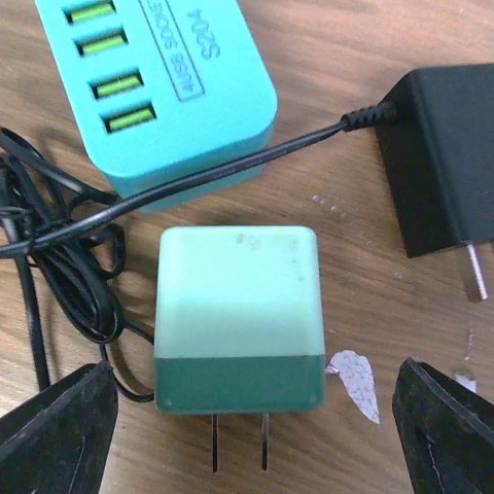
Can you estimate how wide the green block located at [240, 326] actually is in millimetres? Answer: Approximately 39 millimeters
